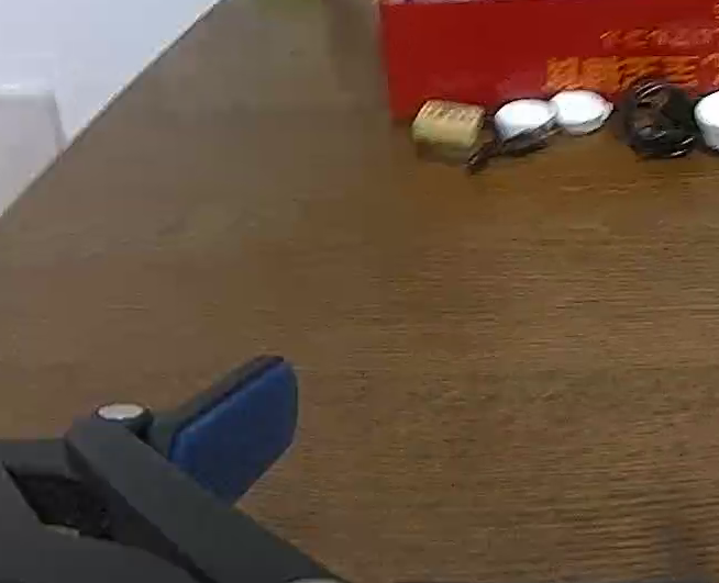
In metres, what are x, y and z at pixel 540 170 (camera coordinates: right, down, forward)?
(0.088, -0.059, 0.388)

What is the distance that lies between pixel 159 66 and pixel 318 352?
0.369 metres

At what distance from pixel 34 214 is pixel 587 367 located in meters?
0.299

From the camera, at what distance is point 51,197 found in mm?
432

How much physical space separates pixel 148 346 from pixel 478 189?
17.0 cm

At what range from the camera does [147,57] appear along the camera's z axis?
99.7 cm

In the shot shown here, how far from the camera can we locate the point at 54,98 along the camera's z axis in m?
1.058

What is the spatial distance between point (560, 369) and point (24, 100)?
39.29 inches

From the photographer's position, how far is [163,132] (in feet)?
1.588

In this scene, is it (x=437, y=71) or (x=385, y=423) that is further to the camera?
(x=437, y=71)

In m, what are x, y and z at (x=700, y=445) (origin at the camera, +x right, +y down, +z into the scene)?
(0.102, 0.050, 0.234)

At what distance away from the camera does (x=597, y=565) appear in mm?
208

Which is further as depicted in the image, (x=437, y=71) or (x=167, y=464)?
(x=437, y=71)

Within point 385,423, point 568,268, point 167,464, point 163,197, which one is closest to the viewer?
point 167,464

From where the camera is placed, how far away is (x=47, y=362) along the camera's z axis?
0.314 m

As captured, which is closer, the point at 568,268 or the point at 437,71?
the point at 568,268

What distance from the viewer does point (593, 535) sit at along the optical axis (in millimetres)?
216

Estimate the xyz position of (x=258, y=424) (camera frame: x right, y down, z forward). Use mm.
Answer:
(-17, 21, 131)

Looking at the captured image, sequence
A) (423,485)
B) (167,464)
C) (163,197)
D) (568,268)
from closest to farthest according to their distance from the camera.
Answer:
(167,464)
(423,485)
(568,268)
(163,197)

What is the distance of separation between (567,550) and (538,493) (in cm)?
2.3

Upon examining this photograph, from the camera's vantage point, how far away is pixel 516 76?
1.388 feet

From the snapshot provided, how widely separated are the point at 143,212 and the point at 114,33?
2.228ft

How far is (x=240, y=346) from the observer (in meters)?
0.310
